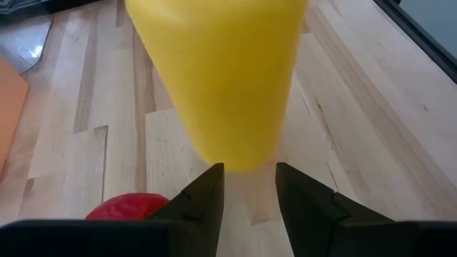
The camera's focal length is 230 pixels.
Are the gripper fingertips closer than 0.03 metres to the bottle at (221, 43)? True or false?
False

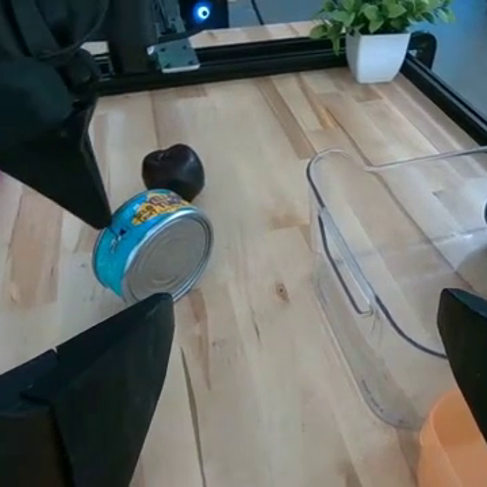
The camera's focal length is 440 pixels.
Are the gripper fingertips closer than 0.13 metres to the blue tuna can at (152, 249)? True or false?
False

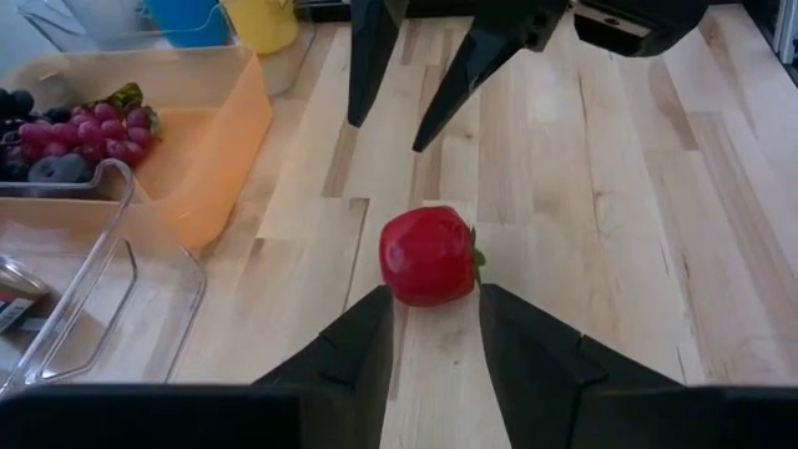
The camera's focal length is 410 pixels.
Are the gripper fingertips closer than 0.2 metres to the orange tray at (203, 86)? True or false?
False

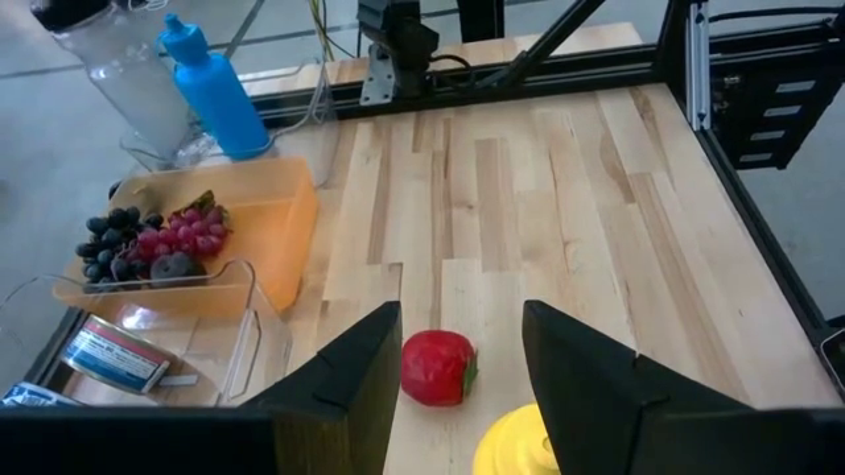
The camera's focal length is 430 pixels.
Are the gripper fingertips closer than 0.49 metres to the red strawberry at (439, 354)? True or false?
True

